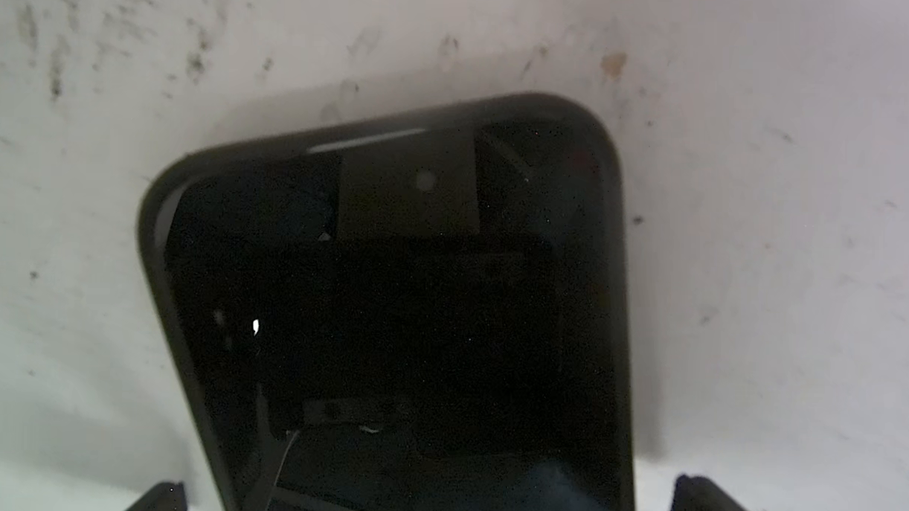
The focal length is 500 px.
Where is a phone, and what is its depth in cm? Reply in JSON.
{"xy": [386, 271], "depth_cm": 8.8}
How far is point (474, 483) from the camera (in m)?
0.098
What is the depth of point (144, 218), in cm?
8.0
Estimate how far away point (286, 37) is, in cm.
8.0
